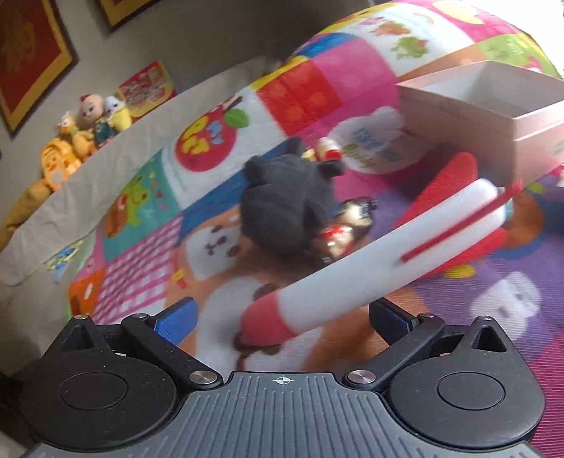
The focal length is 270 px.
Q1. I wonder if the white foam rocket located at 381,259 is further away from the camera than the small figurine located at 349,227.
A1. No

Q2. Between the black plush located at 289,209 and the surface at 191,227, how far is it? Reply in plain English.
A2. Looks like 8.6 inches.

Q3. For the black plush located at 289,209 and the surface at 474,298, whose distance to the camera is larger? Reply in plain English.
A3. The farther one is the black plush located at 289,209.

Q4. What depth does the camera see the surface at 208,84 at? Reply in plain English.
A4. About 35.0 inches.

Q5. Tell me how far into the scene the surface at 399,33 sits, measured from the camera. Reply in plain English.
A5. Roughly 13.0 inches from the viewpoint.

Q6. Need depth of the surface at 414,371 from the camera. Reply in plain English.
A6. 2.3 inches from the camera.

